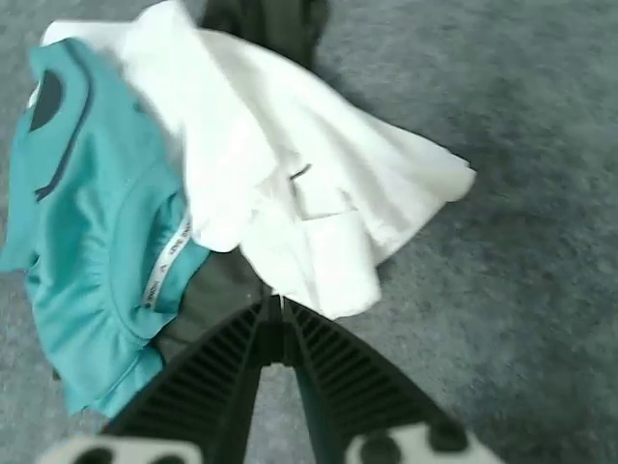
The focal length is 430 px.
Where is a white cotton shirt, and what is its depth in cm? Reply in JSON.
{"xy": [299, 179], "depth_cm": 26.6}
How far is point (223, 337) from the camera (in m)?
0.108
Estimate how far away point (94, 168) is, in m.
0.237
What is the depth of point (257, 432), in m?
0.283
